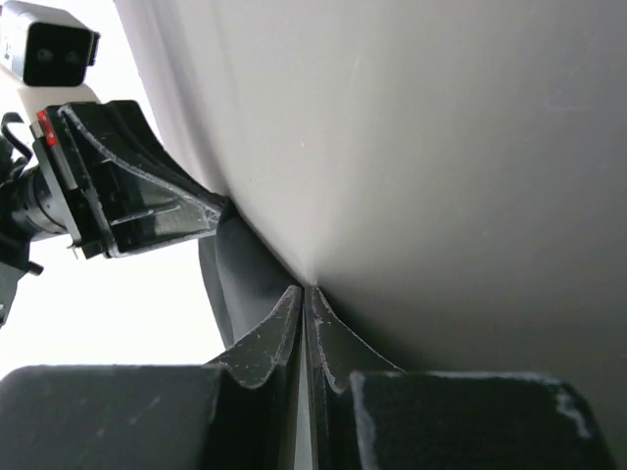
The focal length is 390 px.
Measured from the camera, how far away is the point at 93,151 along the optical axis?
242mm

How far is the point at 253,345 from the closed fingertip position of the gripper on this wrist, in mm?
62

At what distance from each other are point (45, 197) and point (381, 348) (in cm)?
26.4

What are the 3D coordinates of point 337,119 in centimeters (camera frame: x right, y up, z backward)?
(0.6, 2.9, -9.4)

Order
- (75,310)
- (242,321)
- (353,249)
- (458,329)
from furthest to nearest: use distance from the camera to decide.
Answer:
(75,310), (242,321), (353,249), (458,329)

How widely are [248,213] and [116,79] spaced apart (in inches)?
21.15

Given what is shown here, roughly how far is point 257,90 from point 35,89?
0.197 metres

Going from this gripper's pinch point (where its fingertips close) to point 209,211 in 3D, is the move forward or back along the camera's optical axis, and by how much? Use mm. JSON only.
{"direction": "forward", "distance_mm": 86}

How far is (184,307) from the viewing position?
0.880m

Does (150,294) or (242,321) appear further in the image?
(150,294)

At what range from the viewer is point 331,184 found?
4.27 inches

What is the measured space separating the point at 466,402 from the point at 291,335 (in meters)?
0.066

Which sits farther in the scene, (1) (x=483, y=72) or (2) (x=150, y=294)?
(2) (x=150, y=294)

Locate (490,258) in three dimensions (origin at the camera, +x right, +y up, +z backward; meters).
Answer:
(0.028, -0.003, -0.061)

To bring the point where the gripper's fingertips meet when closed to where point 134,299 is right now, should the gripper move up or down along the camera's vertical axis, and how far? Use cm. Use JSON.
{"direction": "down", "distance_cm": 11.0}

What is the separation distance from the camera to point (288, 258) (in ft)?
0.570

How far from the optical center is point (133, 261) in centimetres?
77.2

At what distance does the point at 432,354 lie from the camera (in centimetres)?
8.9

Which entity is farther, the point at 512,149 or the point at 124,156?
the point at 124,156

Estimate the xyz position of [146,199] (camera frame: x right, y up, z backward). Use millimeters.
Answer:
(-108, 25, -248)

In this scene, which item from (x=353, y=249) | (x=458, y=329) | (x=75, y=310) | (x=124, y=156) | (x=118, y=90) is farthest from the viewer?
(x=75, y=310)

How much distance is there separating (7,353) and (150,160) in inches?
29.58

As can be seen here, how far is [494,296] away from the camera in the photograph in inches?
2.49

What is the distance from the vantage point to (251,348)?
8.6 cm

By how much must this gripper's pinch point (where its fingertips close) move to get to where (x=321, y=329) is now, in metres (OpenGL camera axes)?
(0.006, -0.003, 0.051)

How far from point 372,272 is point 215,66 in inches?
5.39

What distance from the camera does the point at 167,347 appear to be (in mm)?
911
